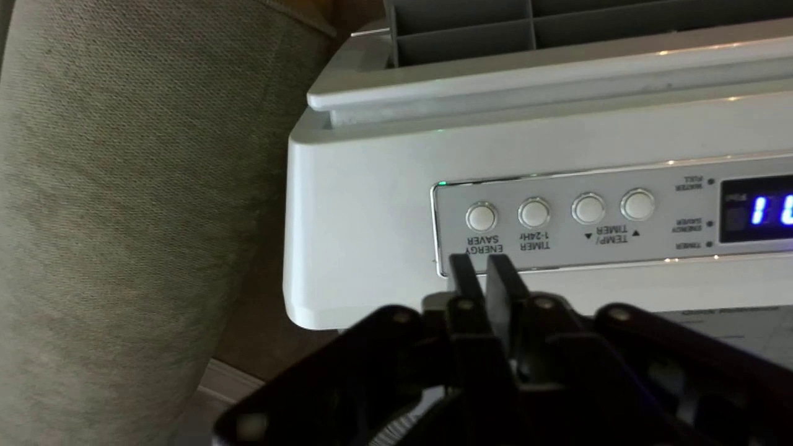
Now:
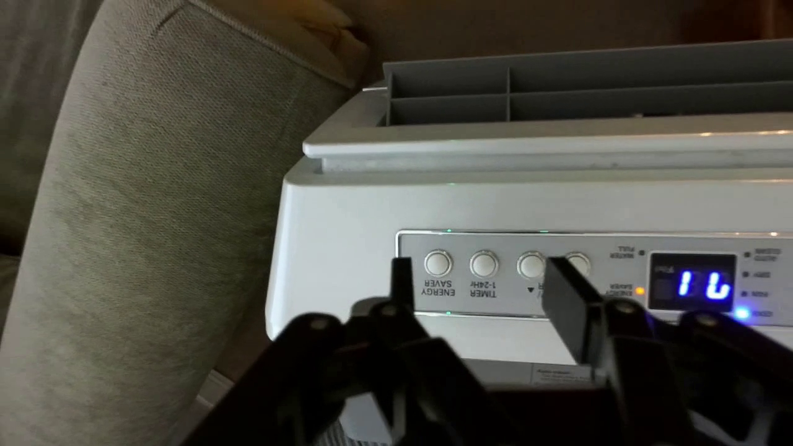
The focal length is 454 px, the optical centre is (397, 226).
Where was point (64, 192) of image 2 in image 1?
[19, 184]
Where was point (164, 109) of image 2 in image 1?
[126, 76]
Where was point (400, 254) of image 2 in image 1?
[435, 211]
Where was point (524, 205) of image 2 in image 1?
[575, 141]
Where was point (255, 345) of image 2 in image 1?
[246, 326]
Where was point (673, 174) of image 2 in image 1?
[741, 89]
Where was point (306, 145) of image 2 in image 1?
[311, 96]
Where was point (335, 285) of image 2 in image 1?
[363, 256]
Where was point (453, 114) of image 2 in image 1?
[471, 47]
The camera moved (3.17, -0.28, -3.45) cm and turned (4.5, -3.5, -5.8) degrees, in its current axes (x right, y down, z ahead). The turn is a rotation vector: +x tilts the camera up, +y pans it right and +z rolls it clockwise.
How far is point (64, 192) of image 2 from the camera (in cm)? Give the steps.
Match in image 1: (19, 184)
Lens distortion: small
With the camera's turn undone = (19, 184) rotated by (-4.5, 3.5, 5.8) degrees = (70, 186)
Disparity in x = 70 - 64 = 6 px, too small to triangulate
Depth by eye: about 44.8 cm
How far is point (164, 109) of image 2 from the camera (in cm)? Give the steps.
Match in image 1: (126, 76)
Lens distortion: small
With the camera's turn undone = (126, 76) rotated by (-4.5, 3.5, 5.8) degrees = (182, 95)
Disparity in x = 182 - 164 = 18 px
Pixels from centre = 182 - 397 = -215 px
Depth = (focal length * move right - pixels from centre * move ahead) / disparity = (454 * 3.17 - (-215) * (-3.45)) / 18 = (1439.18 - 741.75) / 18 = 697.43 / 18 = 38.7 cm
